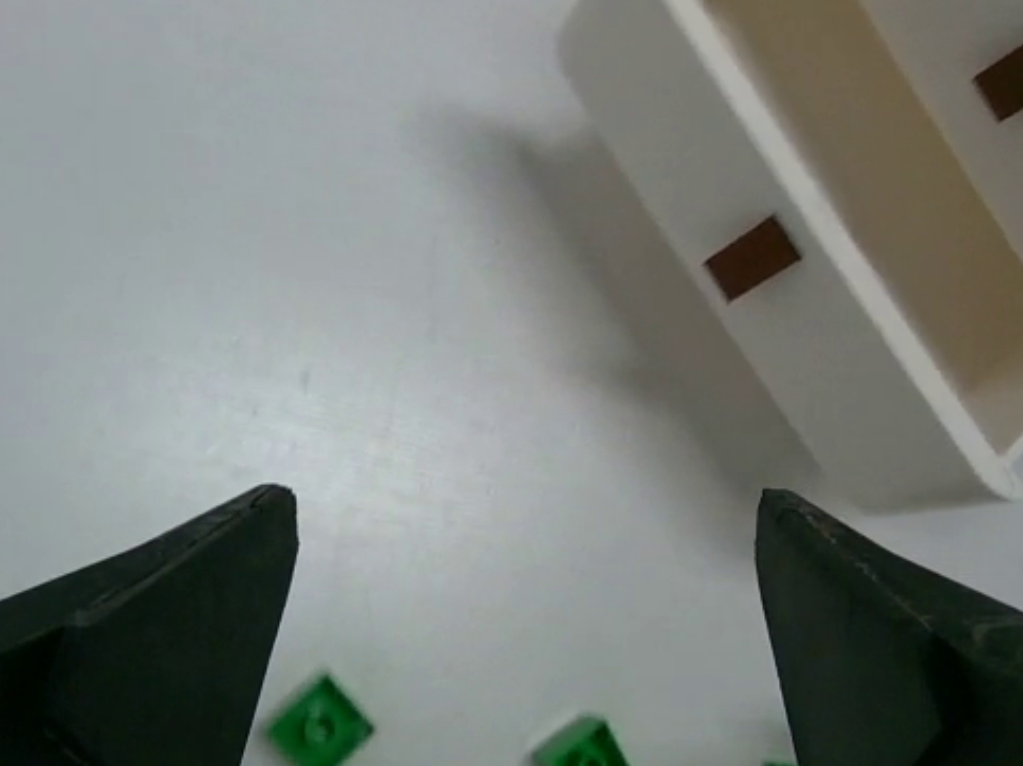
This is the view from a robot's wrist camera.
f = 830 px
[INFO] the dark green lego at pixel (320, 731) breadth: 31 mm
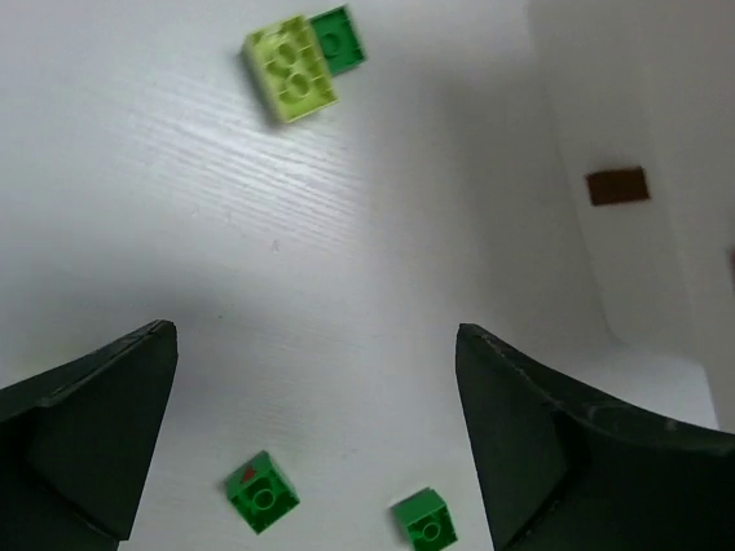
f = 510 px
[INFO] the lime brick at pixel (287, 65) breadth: 36 mm
